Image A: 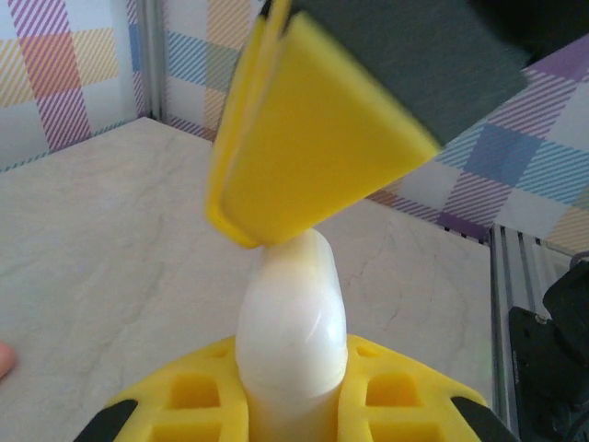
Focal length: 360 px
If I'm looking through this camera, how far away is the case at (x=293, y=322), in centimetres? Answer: It's about 6 centimeters away.
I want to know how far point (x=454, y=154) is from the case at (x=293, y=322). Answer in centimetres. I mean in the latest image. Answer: approx 64 centimeters
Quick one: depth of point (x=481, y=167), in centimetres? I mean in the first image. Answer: It's roughly 61 centimeters from the lens.
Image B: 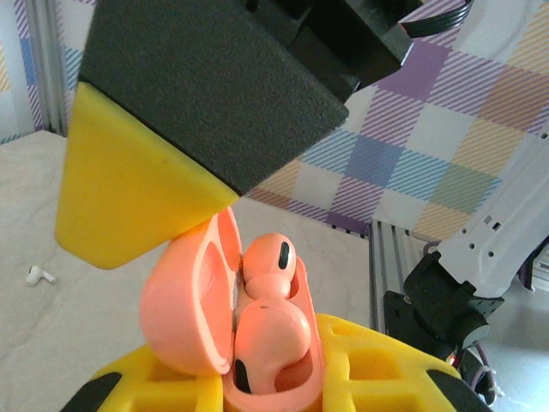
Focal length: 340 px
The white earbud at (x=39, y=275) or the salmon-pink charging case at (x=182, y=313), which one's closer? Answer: That would be the salmon-pink charging case.
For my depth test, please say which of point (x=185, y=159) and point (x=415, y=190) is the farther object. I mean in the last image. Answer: Point (x=415, y=190) is the more distant one.
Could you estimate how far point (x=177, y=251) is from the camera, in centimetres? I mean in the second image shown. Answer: Estimated at 6 centimeters.
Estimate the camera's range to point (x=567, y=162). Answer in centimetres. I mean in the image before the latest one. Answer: It's 56 centimeters away.
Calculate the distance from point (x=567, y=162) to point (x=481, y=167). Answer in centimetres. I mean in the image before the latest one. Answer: Around 12 centimeters, point to point.
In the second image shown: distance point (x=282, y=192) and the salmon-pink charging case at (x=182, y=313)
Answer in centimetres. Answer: I'd say 68 centimeters.
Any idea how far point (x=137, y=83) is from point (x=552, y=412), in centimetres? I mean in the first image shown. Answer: 85 centimeters or so.
